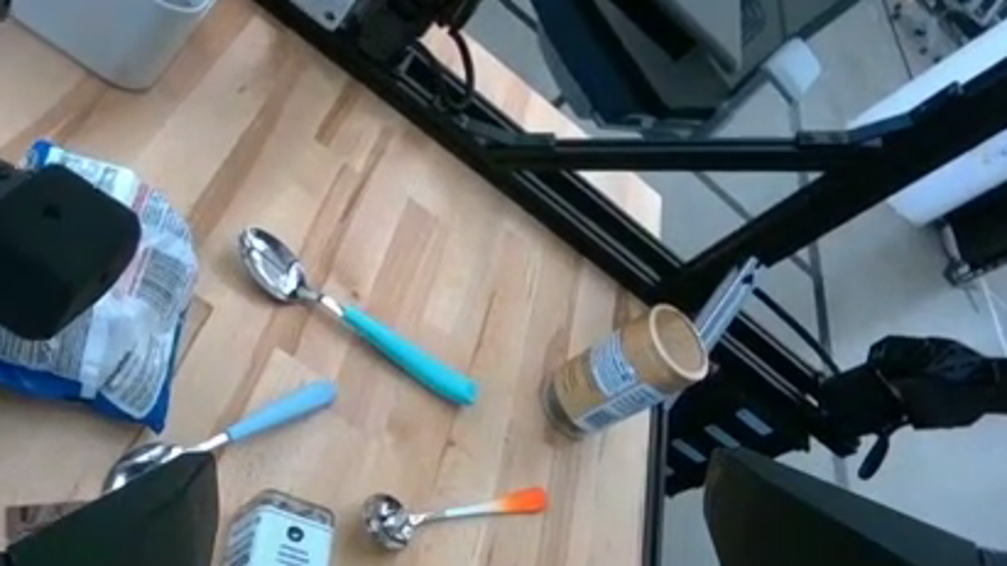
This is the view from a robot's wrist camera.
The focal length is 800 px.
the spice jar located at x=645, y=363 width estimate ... 55mm
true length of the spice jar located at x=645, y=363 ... 125mm
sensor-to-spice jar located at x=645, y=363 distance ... 542mm
